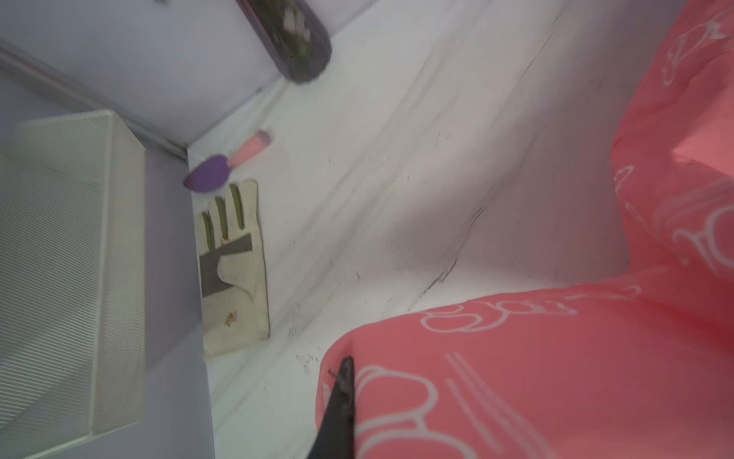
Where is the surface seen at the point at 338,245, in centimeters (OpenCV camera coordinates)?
(-3.6, 2.6, 37.3)

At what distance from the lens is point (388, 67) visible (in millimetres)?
421

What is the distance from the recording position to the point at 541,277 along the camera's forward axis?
264 mm

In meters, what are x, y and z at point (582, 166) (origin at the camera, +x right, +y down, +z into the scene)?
(0.235, -0.060, 0.274)

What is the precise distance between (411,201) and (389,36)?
0.288 metres

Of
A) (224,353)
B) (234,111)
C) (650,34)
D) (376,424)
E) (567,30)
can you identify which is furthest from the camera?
(234,111)

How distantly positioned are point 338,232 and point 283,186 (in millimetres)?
142

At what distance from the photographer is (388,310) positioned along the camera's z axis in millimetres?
321

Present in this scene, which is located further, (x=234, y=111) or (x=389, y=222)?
(x=234, y=111)

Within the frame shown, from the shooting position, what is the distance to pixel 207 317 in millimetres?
432

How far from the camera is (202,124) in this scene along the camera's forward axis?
1.868ft

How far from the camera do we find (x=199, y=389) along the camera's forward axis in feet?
1.282

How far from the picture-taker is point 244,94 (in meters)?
0.546

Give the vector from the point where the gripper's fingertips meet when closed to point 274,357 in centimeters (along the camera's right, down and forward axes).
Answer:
(-12.8, 12.7, 27.5)

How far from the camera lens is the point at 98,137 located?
0.333 m

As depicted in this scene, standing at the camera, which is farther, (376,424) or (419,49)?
(419,49)

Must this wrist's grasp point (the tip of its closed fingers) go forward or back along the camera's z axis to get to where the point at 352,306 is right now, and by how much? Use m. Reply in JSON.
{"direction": "forward", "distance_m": 0.246}

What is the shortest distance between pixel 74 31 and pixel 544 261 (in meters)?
0.703

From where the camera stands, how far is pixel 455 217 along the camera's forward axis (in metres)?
0.316

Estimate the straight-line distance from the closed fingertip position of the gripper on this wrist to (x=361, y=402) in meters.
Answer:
0.024

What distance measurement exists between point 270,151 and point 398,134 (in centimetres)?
24.7

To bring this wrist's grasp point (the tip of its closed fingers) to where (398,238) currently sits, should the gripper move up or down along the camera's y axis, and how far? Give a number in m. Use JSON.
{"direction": "up", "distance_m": 0.035}

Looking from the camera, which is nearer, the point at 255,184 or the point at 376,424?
the point at 376,424

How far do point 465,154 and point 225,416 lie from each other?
0.487m

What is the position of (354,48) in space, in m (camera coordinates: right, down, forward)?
(-0.016, -0.301, 0.464)

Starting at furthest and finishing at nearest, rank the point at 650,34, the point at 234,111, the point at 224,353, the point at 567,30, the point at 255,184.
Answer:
the point at 234,111 → the point at 255,184 → the point at 224,353 → the point at 567,30 → the point at 650,34

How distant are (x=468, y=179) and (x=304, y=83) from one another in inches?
13.98
